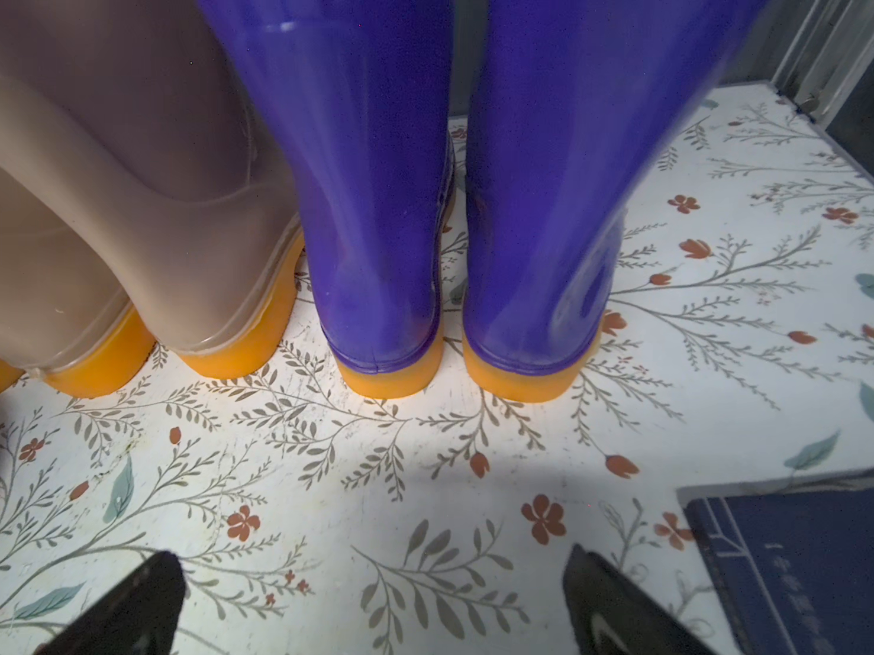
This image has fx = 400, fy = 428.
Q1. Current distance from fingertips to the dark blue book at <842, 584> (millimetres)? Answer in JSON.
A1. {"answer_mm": 147}

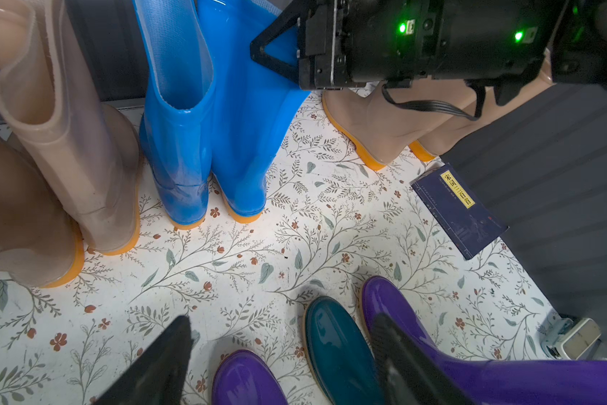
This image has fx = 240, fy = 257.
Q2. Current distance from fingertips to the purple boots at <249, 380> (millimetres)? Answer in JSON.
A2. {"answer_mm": 253}

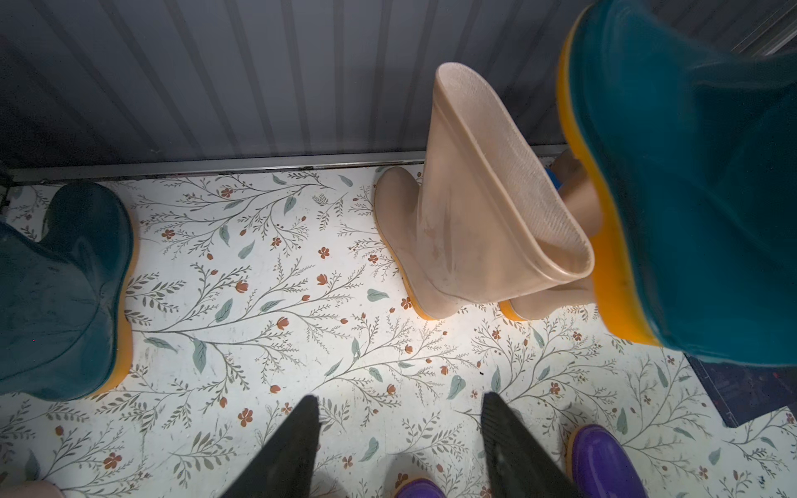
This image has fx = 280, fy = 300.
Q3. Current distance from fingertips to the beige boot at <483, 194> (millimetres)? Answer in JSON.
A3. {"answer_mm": 137}

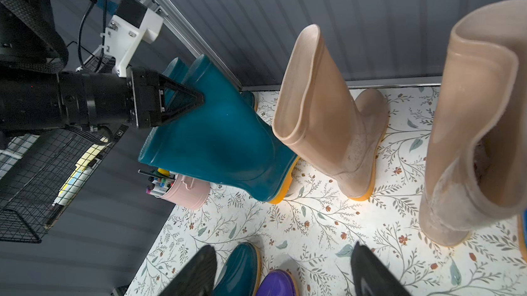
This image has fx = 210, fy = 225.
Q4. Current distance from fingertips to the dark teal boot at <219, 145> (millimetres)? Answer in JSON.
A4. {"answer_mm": 289}

